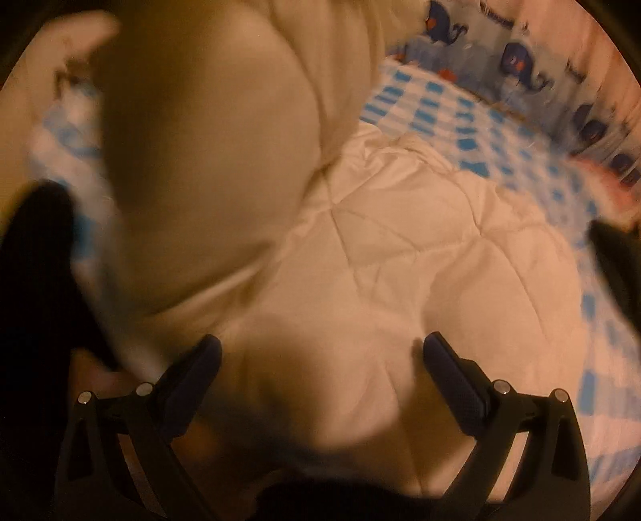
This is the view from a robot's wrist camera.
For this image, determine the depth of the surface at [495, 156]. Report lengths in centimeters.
41.7cm.

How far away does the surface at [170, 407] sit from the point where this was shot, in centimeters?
6.1cm.

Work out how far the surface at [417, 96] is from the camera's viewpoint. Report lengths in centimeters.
56.0cm.

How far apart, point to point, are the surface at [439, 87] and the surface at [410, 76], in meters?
0.103m.

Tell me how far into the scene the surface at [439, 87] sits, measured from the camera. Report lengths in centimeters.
57.8cm.

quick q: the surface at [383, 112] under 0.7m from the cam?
Yes.

